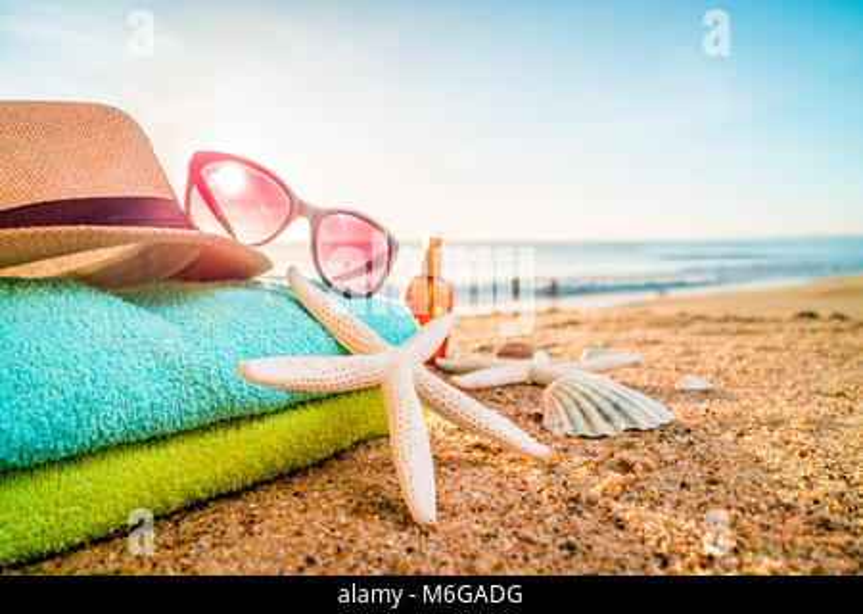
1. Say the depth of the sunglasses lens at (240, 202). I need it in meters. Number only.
0.408
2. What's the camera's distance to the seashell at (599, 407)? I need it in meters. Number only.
0.434
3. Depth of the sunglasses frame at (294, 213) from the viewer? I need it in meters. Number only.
0.417
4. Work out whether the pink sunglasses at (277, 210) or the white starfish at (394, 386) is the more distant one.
pink sunglasses
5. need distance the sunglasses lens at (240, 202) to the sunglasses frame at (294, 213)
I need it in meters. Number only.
0.031
